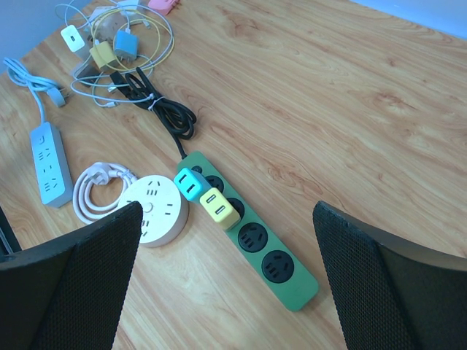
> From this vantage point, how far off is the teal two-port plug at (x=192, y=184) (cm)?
34 cm
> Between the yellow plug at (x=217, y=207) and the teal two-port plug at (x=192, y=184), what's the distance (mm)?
44 mm
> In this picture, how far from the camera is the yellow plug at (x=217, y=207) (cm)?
32 cm
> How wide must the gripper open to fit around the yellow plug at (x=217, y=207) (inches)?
1 in
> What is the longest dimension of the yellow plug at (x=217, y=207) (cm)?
5 cm
